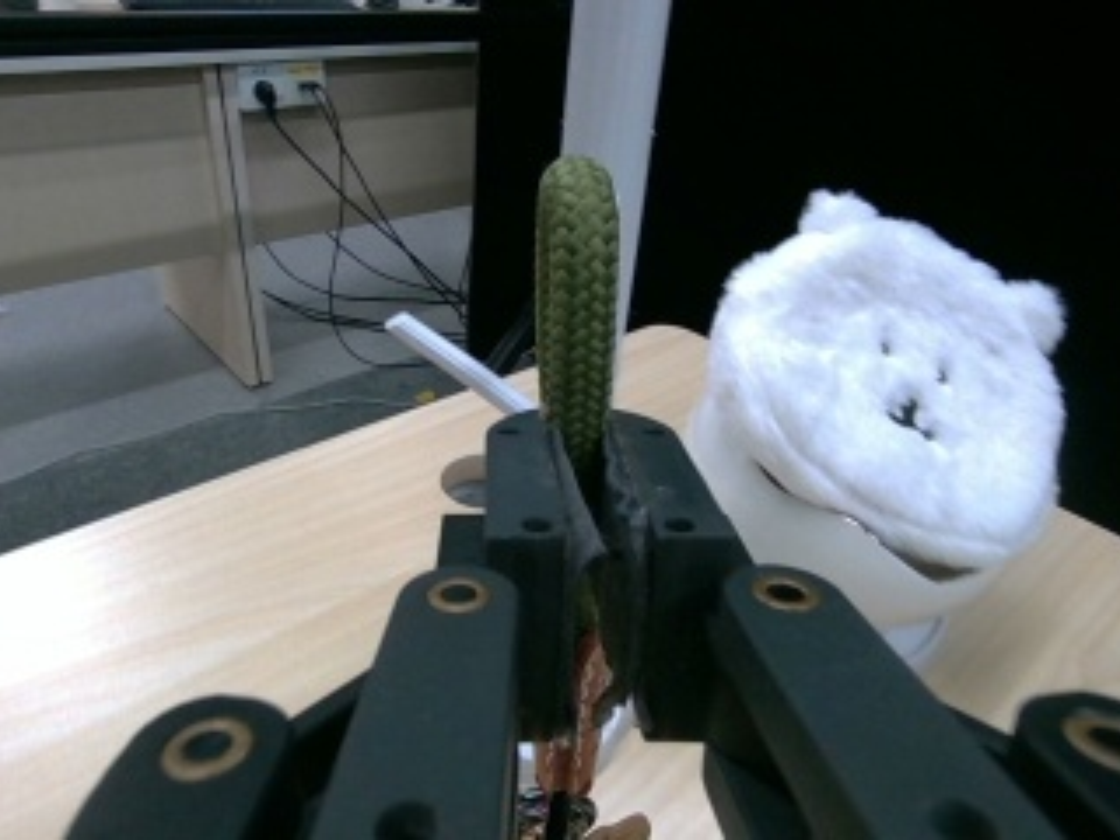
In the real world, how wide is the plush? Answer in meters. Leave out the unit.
0.143
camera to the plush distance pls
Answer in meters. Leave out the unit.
0.279
